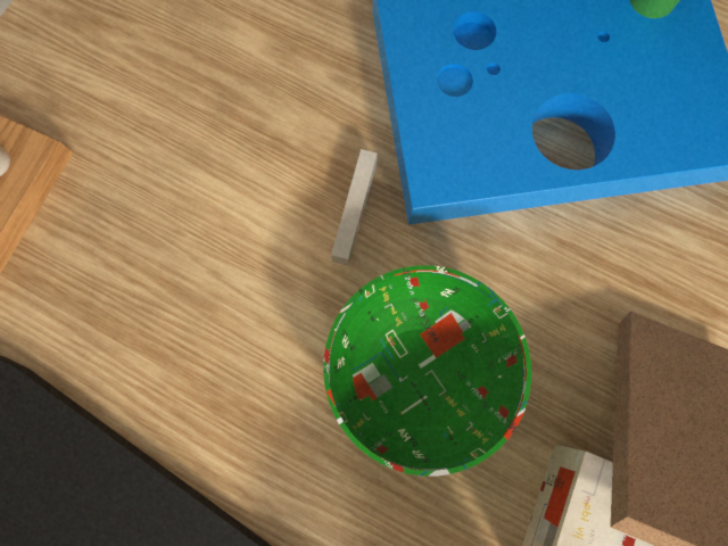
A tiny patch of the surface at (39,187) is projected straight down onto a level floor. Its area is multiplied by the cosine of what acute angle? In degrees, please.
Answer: About 90°.
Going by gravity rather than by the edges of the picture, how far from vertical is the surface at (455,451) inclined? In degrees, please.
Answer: About 25°.
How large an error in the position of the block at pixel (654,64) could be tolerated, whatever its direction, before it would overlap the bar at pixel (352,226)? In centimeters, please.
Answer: About 1.3 cm.
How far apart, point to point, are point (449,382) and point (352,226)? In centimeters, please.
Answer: About 10.2 cm.
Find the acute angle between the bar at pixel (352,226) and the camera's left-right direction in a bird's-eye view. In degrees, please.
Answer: About 75°.
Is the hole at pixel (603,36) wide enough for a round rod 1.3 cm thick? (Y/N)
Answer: N.
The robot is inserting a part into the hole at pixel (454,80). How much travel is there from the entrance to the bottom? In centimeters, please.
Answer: About 0.3 cm.
